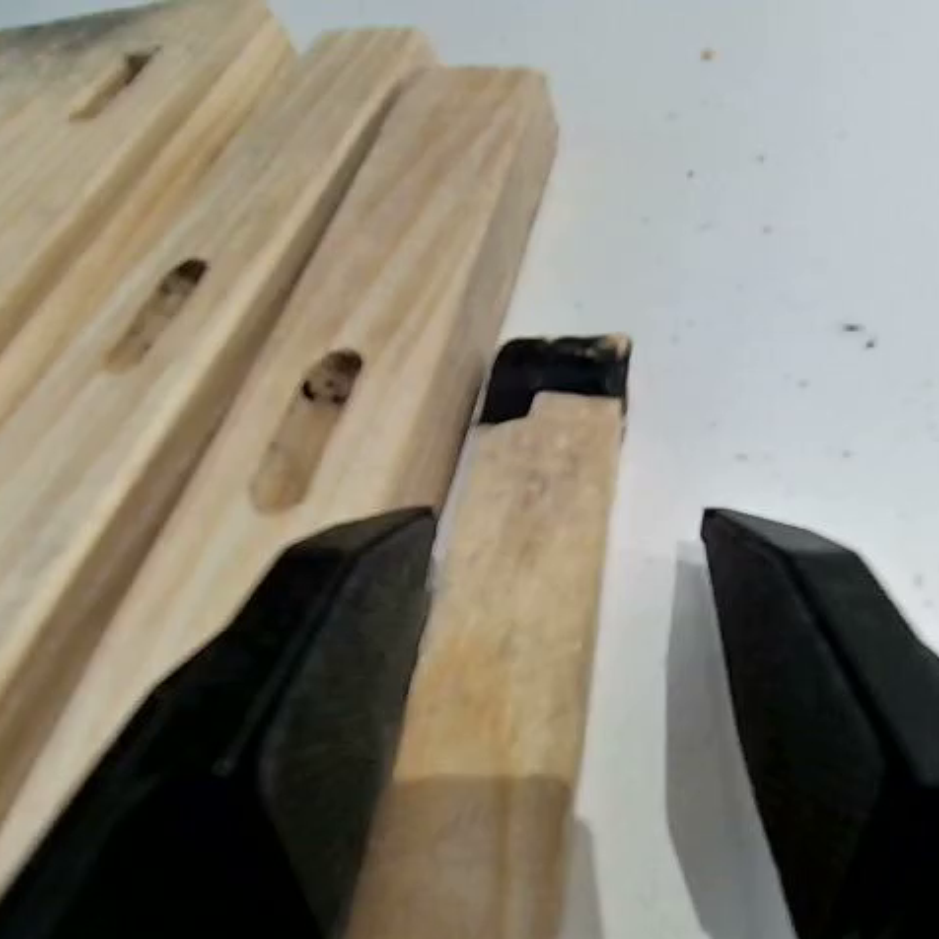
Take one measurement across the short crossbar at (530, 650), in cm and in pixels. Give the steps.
Real size ≈ 2.6 cm
Opposite edges: (426, 627), (592, 665)
Size in the image = √((592 − 426)² + (665 − 627)²) = 170 px
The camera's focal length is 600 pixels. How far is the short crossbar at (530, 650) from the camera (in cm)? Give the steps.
Depth = focal length × real size / size in the image = 600 × 2.6 / 170 = 9.2 cm
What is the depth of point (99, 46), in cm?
17.5
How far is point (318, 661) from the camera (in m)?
0.062
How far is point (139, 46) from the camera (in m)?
0.171
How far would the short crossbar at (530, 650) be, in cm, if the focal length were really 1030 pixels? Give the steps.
Depth = focal length × real size / size in the image = 1030 × 2.6 / 170 = 15.8 cm
